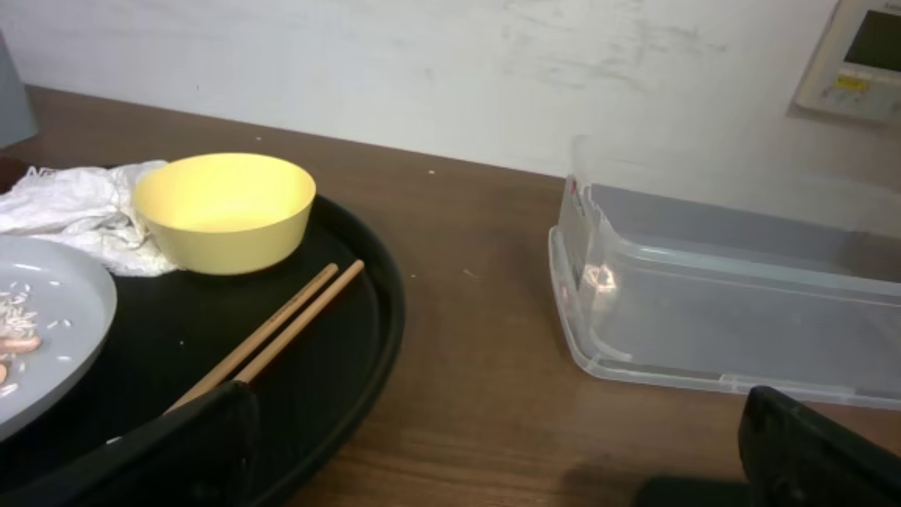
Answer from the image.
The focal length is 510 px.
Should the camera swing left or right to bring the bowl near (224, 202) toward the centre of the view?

left

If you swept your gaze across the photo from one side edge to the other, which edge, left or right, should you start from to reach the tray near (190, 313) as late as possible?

right

